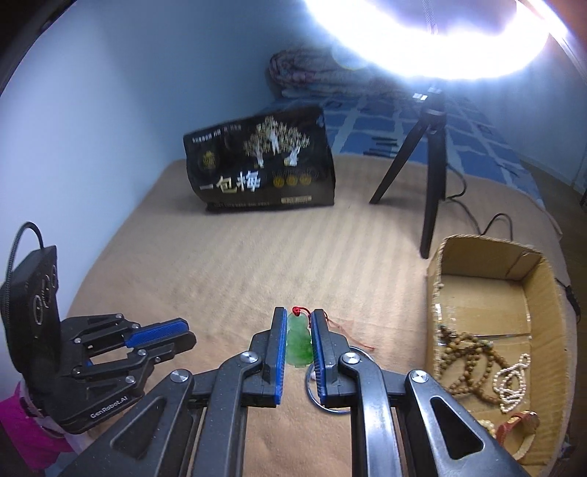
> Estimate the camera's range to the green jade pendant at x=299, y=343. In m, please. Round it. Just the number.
0.13
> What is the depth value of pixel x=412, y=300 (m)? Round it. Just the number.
0.23
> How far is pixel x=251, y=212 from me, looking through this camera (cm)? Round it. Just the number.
37
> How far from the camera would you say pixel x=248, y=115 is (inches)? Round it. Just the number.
32
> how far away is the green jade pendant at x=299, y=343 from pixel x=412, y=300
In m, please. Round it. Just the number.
0.16
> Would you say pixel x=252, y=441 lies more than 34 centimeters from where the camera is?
No
